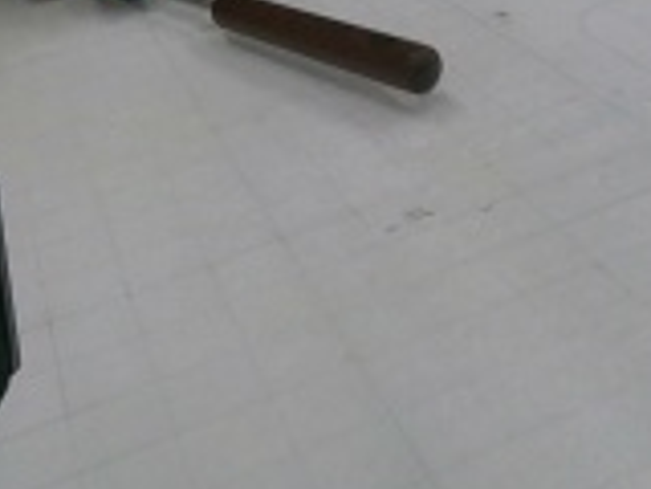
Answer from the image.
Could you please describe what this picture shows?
The picture shows a pale surface marked with faint grid lines and a few small dark marks, with a brown-handled tool partly in view at the top and a dark object at the left edge.
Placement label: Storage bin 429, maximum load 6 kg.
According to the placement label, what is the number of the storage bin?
429
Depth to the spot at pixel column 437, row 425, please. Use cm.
20.3 cm
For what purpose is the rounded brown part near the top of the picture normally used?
Holding the tool by hand
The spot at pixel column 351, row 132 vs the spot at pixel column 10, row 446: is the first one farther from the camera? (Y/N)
Y
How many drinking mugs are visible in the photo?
None
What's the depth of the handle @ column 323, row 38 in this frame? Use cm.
33.5 cm
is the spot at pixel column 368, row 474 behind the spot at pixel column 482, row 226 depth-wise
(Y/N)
N
